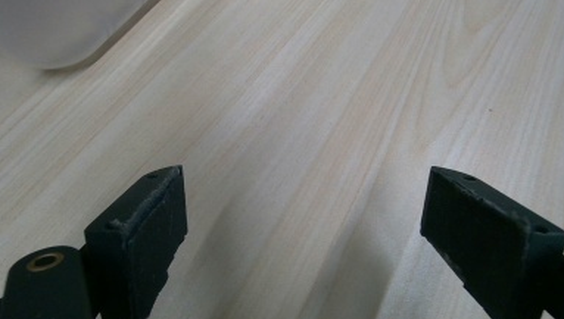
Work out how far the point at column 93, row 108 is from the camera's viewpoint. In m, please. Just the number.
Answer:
0.138
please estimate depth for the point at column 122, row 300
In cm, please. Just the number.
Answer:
6.2
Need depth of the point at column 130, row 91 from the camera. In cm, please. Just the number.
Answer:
14.2
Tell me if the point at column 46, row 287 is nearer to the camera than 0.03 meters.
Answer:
no
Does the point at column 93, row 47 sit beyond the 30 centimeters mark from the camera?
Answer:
no
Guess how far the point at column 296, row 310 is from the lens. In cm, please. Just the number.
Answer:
10.8
